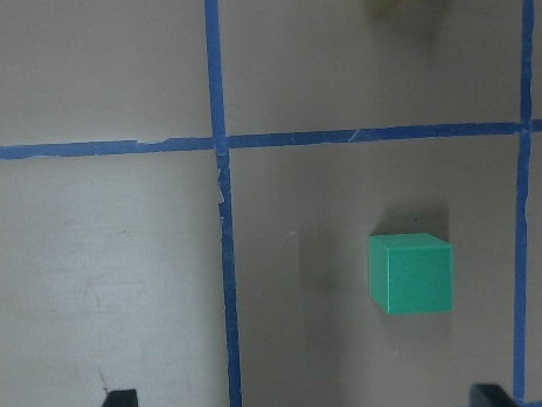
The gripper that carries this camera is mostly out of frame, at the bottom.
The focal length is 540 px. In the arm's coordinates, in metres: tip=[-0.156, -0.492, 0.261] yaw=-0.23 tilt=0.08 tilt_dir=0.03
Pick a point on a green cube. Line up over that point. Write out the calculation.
Green cube: at (412, 271)
Spot straight below the gripper: (248, 247)
Gap right in the picture ≈ 0.114 m
Gap up in the picture ≈ -0.013 m
Picture right, in the arm's axes = (cos(yaw), sin(yaw)) = (cos(-0.23), sin(-0.23)) = (0.974, -0.228)
Picture up, in the arm's axes = (-sin(yaw), cos(yaw)) = (0.228, 0.974)
Move = gap right × picture right + gap up × picture up = 0.114 × (0.974, -0.228) + (-0.013) × (0.228, 0.974) = (0.108, -0.039) m
New position = tip + move = (-0.156, -0.492) + (0.108, -0.039) = (-0.048, -0.531) m
Length of the move = √(0.108² + (-0.039)²) = 0.115 m
Lined up before moving (within 0.02 m)? 0.115 ≥ 0.02, so no
